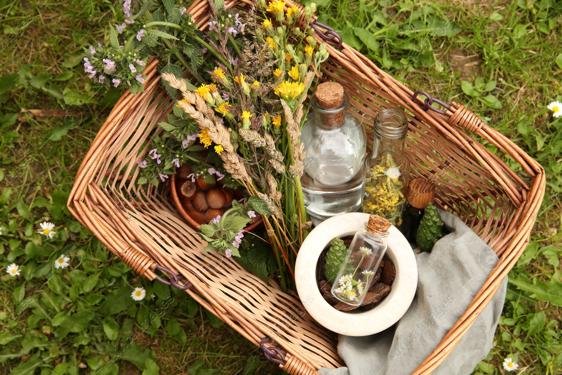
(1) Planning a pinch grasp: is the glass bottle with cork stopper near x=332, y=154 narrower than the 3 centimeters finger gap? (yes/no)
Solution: no
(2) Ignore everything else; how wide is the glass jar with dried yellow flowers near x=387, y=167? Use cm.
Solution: 4.6 centimeters
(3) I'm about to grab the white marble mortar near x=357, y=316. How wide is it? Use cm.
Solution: 11.8 centimeters
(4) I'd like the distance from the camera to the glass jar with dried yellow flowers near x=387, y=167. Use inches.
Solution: 22.3 inches
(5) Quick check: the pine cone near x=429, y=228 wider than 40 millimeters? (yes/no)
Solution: no
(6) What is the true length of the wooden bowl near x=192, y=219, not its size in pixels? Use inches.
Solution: 3.8 inches
